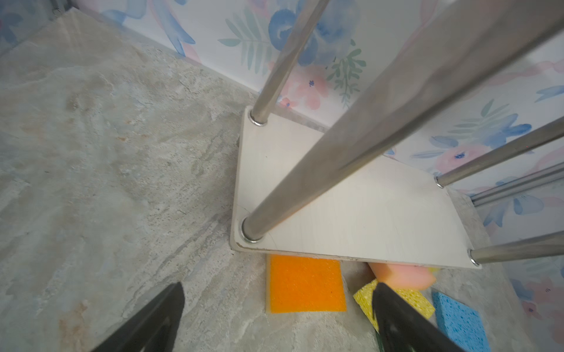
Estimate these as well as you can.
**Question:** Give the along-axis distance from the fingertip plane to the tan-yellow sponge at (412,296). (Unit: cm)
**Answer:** 14.1 centimetres

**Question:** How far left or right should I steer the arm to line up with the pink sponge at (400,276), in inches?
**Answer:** right: 7.5 inches

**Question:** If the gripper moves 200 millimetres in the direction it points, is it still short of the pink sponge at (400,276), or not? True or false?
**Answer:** false

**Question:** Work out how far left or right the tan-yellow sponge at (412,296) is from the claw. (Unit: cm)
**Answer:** right: 21.9 centimetres

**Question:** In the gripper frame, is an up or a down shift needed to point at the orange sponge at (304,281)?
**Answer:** down

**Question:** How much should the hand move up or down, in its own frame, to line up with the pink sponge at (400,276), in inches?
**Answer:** down: 6.6 inches

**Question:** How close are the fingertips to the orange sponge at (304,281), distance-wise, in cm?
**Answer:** 19.0 centimetres

